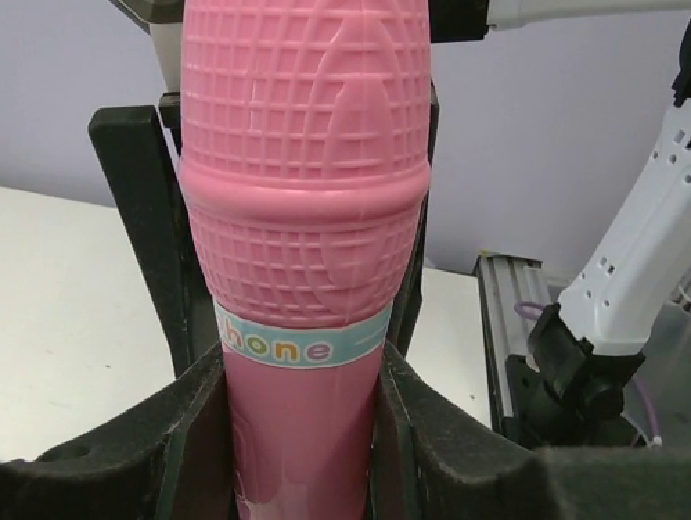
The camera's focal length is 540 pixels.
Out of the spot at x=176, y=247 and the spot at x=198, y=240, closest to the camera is the spot at x=198, y=240.
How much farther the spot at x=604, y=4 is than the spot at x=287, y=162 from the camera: 19 centimeters.
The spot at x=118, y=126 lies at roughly 17 centimeters from the camera.
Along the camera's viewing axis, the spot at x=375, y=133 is 9 centimeters out.
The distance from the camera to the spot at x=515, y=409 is 56 centimeters.
